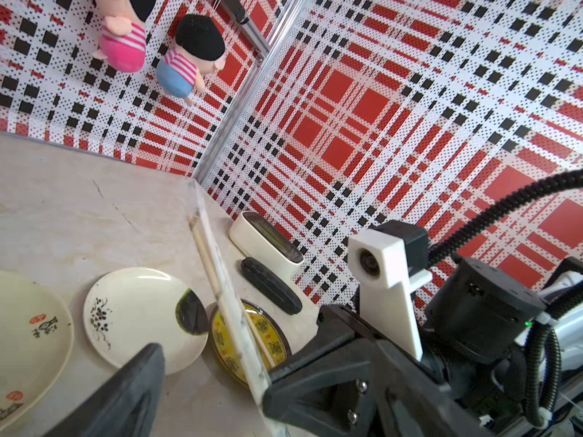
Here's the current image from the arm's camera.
Does the white plate at (129,317) need to be pushed right or left to be horizontally centred in the photo?
Right.
Determine whether a 0.08 meters forward translation of the gripper leaves the fingertips short of the point level with the white plate at (129,317). Yes or no?
Yes.
The white plate at (129,317) stays put; if you carried the round yellow patterned dish at (270,333) there, would you move it right or left across the image?
Left.
